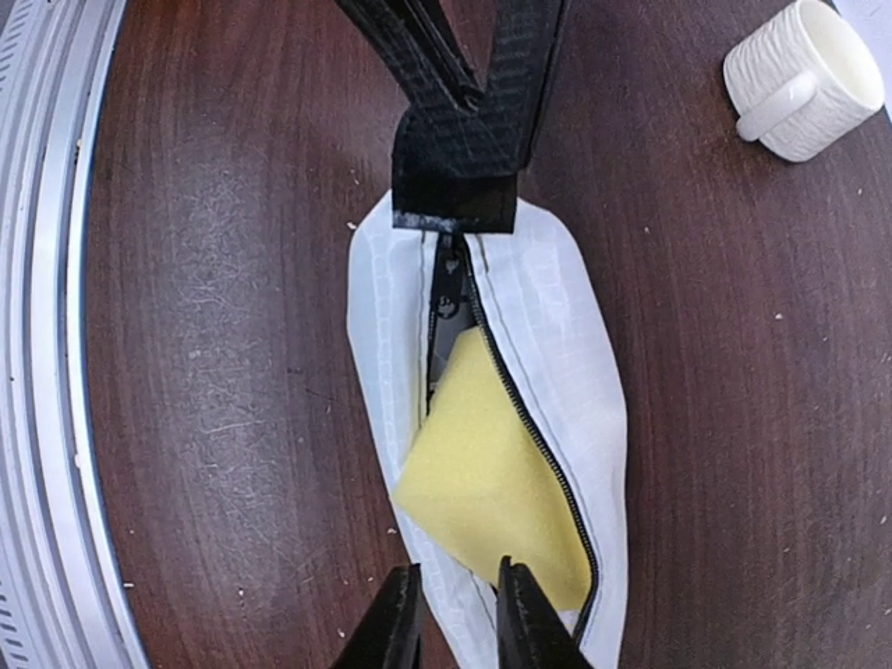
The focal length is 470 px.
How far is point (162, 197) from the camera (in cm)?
21.5
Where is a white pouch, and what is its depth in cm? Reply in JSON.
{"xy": [534, 300], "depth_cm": 12.5}
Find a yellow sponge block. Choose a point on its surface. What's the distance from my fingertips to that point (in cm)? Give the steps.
Where the fingertips would meet: pixel (460, 584), depth ≈ 9.2 cm
Yellow sponge block: pixel (478, 487), depth ≈ 11.1 cm
Forward = object depth - fingertip depth = 11.1 - 9.2 = 1.9 cm
Right of the fingertips ≈ 0.5 cm
Down from the fingertips ≈ -1.7 cm
Total distance = sqrt(forward^2 + right^2 + down^2) = sqrt(1.9^2 + 0.5^2 + (-1.7)^2) = 2.6 cm
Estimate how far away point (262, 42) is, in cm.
23.3
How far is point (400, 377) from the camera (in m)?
0.122
